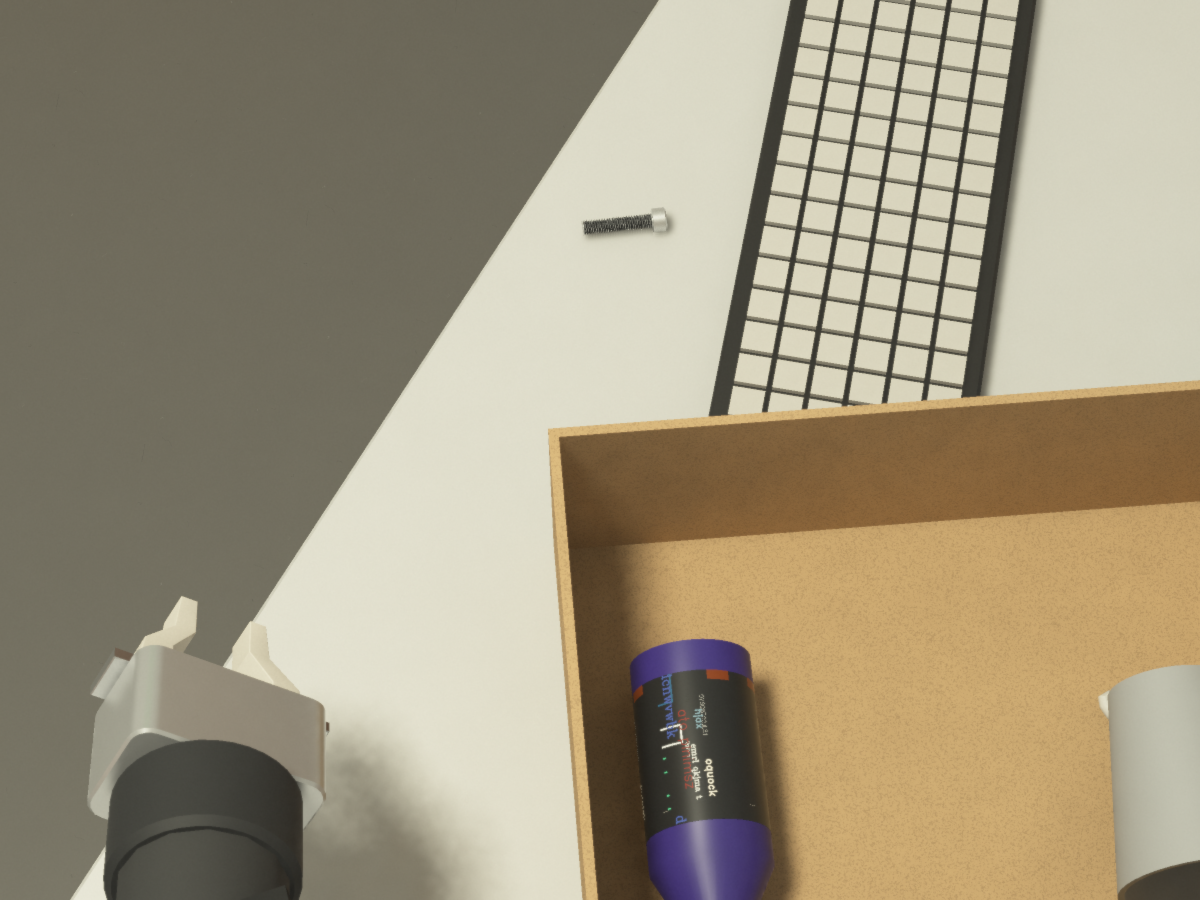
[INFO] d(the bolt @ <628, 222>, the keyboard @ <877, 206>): 0.13 m
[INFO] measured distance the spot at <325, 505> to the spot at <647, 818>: 1.04 m
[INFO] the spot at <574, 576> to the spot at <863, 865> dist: 0.20 m
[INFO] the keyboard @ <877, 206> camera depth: 1.31 m
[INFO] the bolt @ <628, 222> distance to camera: 1.31 m
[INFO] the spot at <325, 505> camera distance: 2.13 m
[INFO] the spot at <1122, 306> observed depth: 1.30 m
